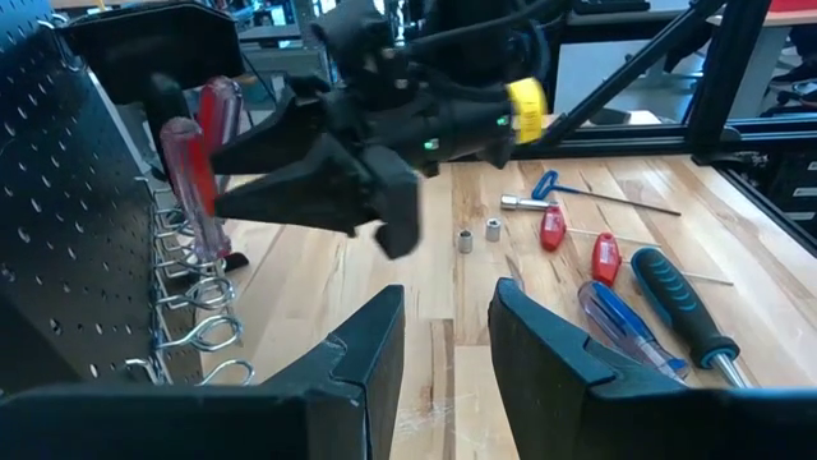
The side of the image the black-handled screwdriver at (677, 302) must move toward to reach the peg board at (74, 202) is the left.
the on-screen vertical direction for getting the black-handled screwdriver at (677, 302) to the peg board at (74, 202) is up
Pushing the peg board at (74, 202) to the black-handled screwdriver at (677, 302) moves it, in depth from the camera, farther
